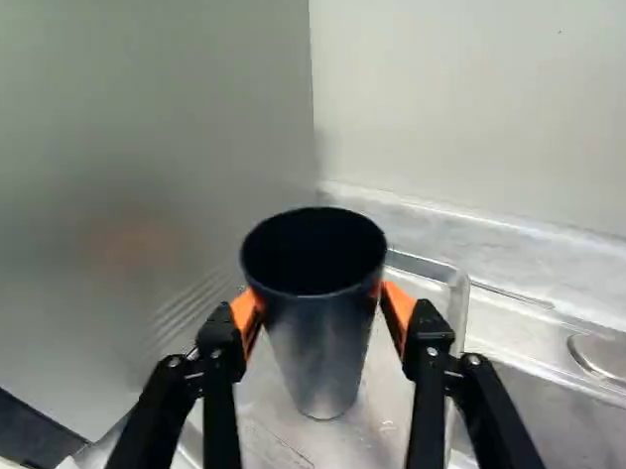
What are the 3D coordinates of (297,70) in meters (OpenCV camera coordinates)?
(-0.017, -0.180, 0.269)

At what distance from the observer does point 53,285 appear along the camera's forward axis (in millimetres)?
137

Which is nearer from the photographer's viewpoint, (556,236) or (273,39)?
(273,39)

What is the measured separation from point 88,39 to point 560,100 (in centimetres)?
39.4

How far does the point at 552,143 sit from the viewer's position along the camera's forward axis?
25.5 centimetres

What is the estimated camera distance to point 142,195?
0.17m

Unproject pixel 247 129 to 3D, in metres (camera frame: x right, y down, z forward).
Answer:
(-0.062, -0.099, 0.232)

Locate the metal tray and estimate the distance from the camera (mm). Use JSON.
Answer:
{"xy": [433, 269], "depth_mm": 338}

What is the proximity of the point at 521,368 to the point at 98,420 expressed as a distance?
0.39m

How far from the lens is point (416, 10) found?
266 millimetres

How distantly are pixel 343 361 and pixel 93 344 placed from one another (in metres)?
0.17

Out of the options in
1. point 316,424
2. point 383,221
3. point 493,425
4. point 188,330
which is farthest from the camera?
point 383,221

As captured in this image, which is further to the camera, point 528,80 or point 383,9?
point 383,9

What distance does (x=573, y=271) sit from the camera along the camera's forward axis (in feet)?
0.90

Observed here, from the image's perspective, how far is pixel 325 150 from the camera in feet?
1.33

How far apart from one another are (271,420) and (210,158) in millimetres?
238

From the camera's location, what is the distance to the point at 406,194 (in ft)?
1.22

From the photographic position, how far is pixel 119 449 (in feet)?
0.26
